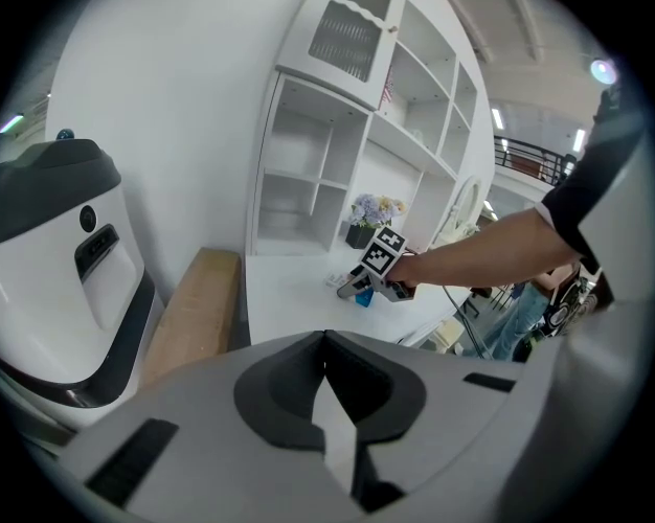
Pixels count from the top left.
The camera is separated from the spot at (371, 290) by 41.7 cm.
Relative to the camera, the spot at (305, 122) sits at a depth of 49.2 cm.
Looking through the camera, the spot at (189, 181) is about 42.9 cm away.
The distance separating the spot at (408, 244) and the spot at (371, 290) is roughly 77.9 cm.
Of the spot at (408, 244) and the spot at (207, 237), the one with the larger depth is the spot at (408, 244).
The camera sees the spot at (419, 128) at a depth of 58.2 cm.
